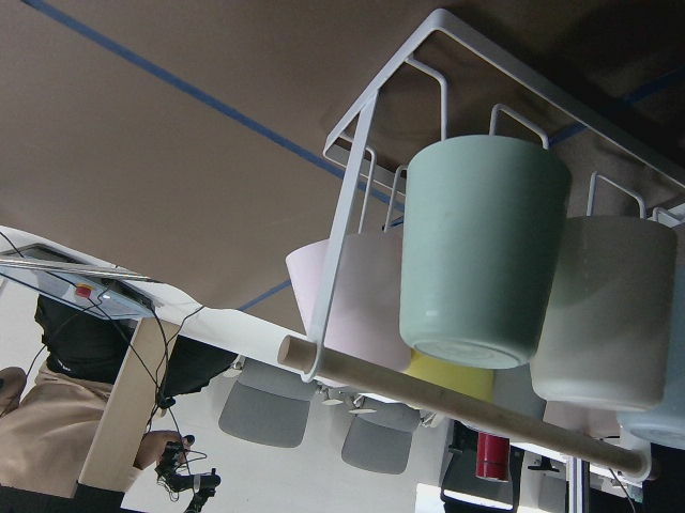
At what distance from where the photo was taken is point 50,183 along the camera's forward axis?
0.493 meters

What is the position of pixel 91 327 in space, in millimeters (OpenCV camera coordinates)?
(-708, 192, 1400)

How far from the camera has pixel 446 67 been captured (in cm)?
27.9

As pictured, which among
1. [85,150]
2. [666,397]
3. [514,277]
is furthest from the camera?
[85,150]

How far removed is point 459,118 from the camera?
31.2 cm

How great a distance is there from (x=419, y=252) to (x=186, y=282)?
52.7cm

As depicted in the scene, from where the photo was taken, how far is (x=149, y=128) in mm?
384

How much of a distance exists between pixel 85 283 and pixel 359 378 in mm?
924

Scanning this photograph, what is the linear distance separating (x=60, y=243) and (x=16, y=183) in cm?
13.9

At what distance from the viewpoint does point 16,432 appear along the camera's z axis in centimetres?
139.2

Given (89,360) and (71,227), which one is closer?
(71,227)

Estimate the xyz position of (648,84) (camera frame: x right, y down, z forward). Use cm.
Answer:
(16.2, -9.3, 26.4)

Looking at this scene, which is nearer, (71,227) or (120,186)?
(120,186)

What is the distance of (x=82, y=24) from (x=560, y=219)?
0.296 metres

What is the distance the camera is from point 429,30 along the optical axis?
245mm

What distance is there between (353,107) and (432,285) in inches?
6.37

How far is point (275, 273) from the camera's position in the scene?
0.589 m

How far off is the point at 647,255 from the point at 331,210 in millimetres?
261

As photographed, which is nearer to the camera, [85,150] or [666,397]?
[666,397]

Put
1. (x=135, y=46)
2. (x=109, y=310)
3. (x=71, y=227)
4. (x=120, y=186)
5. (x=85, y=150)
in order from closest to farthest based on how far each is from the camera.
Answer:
1. (x=135, y=46)
2. (x=85, y=150)
3. (x=120, y=186)
4. (x=71, y=227)
5. (x=109, y=310)

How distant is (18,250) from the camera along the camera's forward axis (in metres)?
0.963

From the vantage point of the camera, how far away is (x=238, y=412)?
246.8 centimetres

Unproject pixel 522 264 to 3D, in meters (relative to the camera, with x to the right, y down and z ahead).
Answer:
(0.070, 0.002, 0.194)
